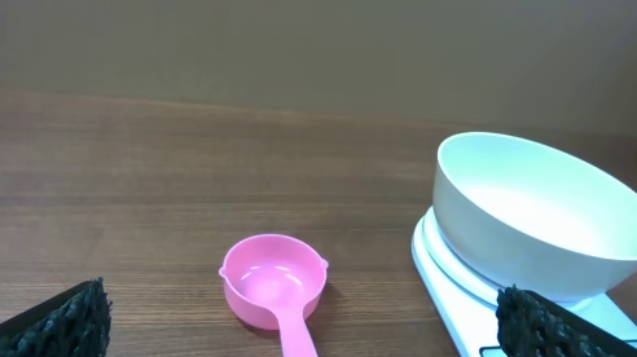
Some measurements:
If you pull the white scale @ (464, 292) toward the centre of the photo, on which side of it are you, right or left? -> left
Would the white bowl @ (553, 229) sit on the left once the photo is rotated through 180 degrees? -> yes
